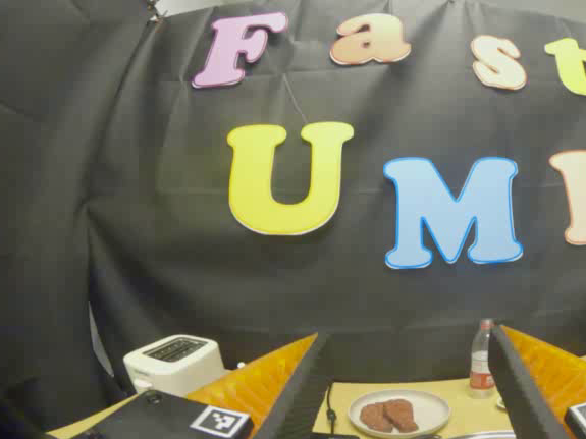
> ok so the white toaster seen at (174,361) and the point at (219,206), which one is further away from the camera in this shot
The point at (219,206)
> What's the camera's distance to the point at (212,24)? [centimeters] No need to be exact. Don't use digits.
One hundred four centimetres
> Range to the point at (571,252)? [centimeters] No need to be exact. Don't use digits.
Sixty-six centimetres
> If I'm looking through this camera, how far away is the point at (413,141)? [centimeters] No need to be exact. Don't use digits.
Eighty-three centimetres
> How far does the camera sit from the point at (306,358)? [centimeters] No need to be exact. Don't use digits.
Thirteen centimetres
> need distance the point at (367,291) to the white toaster seen at (174,361)
[centimeters] No need to be exact. Don't use digits.
Fifty-two centimetres
